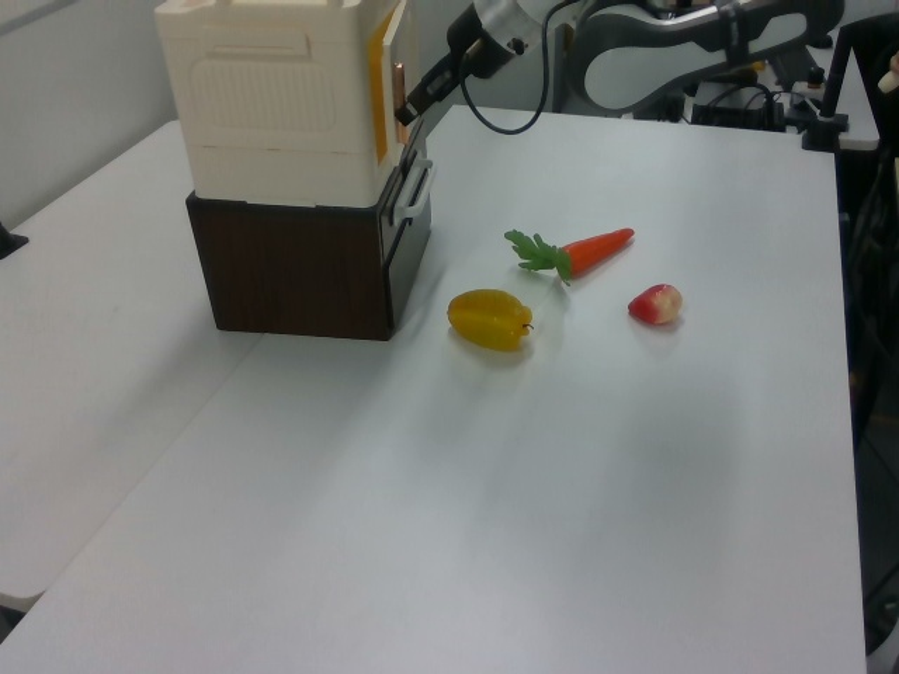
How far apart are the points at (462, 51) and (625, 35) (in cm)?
20.8
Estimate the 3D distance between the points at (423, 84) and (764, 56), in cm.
36.6
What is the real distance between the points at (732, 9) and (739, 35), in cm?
2.5
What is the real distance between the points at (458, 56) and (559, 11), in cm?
12.6
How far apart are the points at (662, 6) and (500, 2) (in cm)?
16.8
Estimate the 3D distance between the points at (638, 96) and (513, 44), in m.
0.161
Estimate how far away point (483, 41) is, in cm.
96.3
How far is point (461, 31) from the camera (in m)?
0.955
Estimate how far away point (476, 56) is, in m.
0.958
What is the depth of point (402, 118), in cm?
106.5
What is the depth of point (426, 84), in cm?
97.5
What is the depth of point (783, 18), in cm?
79.9
